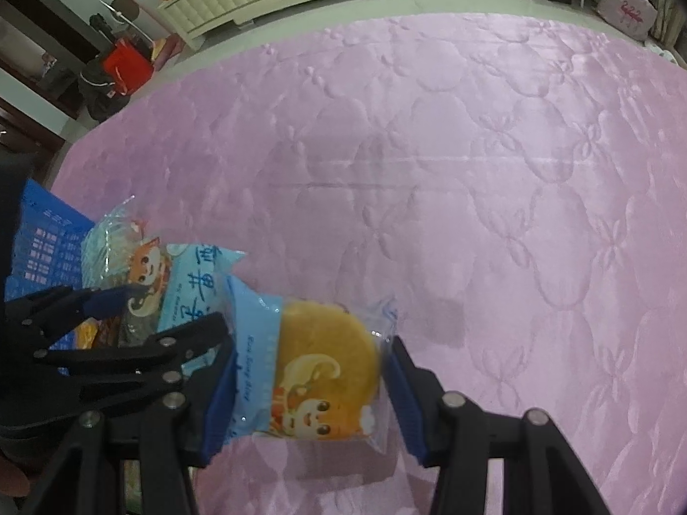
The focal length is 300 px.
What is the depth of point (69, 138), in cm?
189.4
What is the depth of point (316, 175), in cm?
17.1
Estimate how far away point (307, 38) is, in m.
0.23
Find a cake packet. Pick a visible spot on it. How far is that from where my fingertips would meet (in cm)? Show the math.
Where the fingertips would meet: pixel (314, 348), depth ~ 12.9 cm
Cake packet: pixel (311, 372), depth ~ 10.1 cm
Ahead = object depth - fingertip depth = 10.1 - 12.9 = -2.8 cm
Right of the fingertips ~ -0.1 cm
Down from the fingertips ~ 0.1 cm
Distance = sqrt(ahead**2 + right**2 + down**2) = sqrt((-2.8)**2 + (-0.1)**2 + 0.1**2) = 2.8 cm
